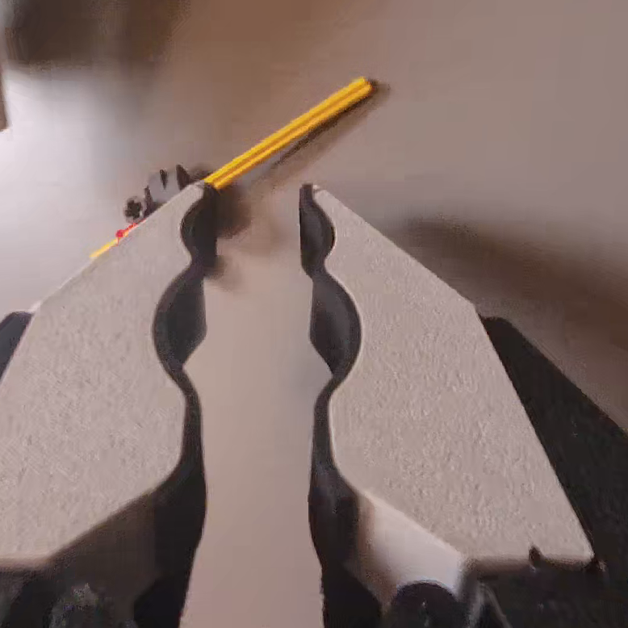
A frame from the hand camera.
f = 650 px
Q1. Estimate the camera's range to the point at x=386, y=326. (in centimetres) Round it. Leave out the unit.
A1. 10

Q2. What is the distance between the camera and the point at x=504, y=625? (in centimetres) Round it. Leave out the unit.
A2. 6

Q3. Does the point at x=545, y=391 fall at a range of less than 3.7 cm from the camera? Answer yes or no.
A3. no

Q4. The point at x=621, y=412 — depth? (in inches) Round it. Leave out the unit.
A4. 6

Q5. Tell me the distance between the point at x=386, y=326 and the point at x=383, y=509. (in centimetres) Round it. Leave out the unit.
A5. 3

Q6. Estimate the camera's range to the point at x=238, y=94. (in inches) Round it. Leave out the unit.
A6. 7

